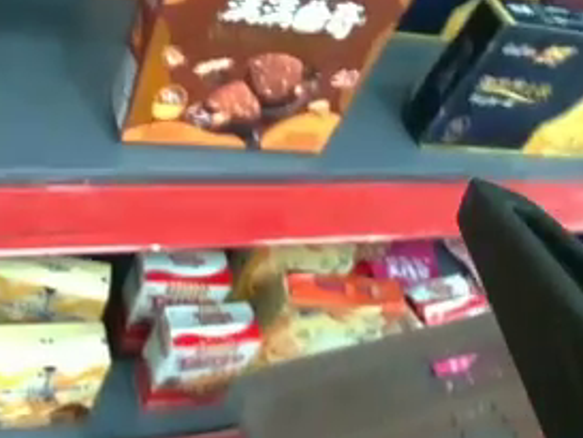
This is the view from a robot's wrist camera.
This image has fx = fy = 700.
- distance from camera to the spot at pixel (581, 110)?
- Roughly 51.1 centimeters.
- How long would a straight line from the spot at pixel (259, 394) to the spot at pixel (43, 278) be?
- Roughly 29.2 centimeters.
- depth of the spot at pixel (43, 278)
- Roughly 60.1 centimeters.
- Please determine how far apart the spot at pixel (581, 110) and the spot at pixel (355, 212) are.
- Roughly 17.2 centimeters.
